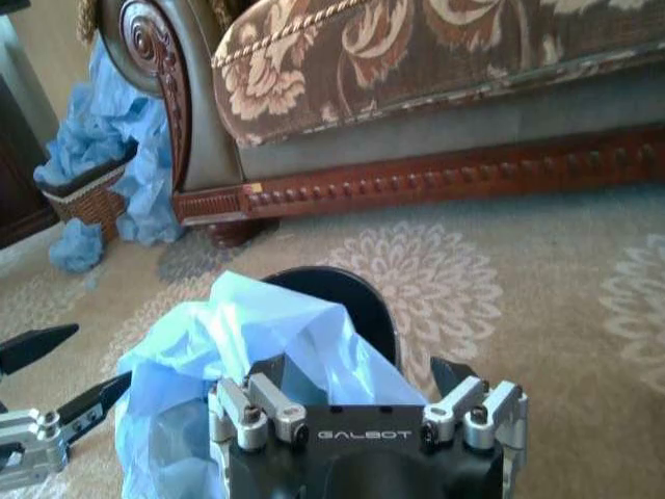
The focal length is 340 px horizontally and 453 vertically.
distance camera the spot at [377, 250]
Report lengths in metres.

0.858

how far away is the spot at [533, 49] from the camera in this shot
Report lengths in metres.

0.544

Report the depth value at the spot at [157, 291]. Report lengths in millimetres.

986

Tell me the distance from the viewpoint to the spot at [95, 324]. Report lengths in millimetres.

941

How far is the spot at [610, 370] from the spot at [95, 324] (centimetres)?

117.0

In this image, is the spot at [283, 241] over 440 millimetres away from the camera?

Yes.

